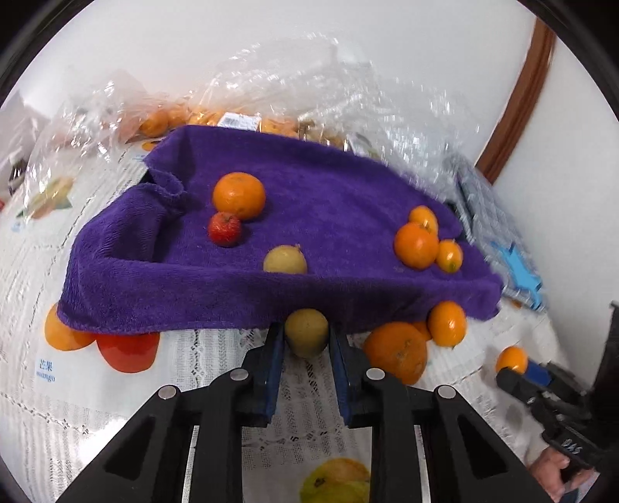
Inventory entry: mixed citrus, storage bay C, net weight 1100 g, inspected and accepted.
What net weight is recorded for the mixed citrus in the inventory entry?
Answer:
The recorded net weight is 1100 g.
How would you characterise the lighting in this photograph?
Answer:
The scene is brightly and fairly evenly lit.
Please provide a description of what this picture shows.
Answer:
A dark two-jawed gripper is positioned at a round, dull yellow-green fruit in front of a purple towel, with oranges and other fruit arranged nearby on a white patterned tablecloth.
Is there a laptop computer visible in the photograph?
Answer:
No, there is not.
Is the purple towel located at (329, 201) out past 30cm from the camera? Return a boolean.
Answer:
false
